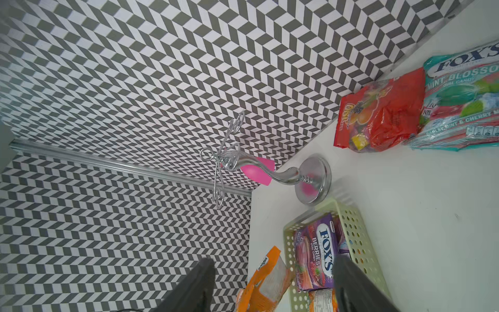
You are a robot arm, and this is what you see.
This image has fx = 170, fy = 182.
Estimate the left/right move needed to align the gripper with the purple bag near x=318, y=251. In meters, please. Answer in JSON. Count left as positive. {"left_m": -0.12}
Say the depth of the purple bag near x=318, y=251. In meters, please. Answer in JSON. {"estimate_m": 0.38}
